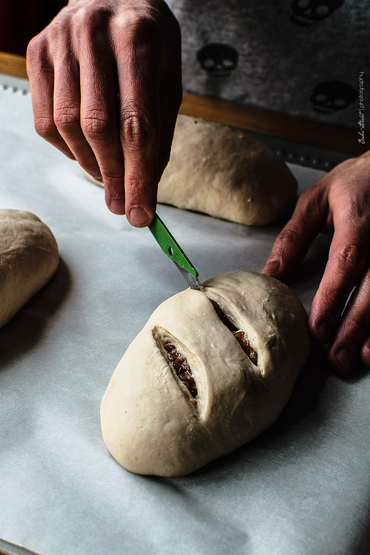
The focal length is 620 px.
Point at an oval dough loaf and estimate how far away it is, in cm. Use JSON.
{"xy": [215, 372], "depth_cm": 28.9}
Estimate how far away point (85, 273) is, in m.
0.39
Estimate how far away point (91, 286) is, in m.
0.38
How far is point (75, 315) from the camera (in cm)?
36.1
